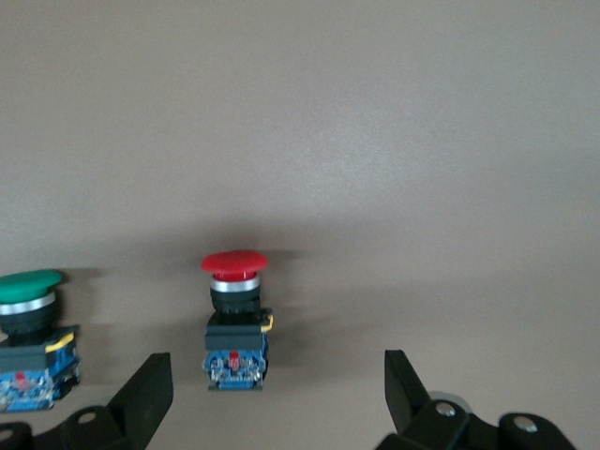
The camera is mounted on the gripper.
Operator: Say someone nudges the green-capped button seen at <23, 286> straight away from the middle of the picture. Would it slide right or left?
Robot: left
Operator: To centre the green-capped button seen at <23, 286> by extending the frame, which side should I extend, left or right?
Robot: left
